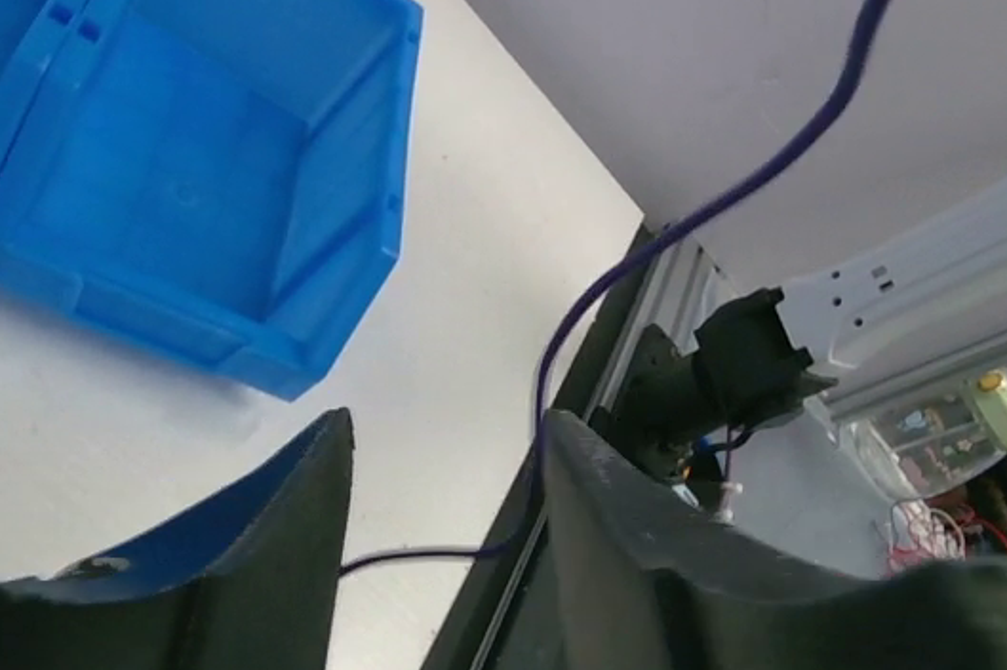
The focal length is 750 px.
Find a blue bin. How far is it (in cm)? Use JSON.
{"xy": [197, 197], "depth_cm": 41.3}
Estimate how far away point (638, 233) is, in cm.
78.2
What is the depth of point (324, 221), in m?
0.397
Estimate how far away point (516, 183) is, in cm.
65.3
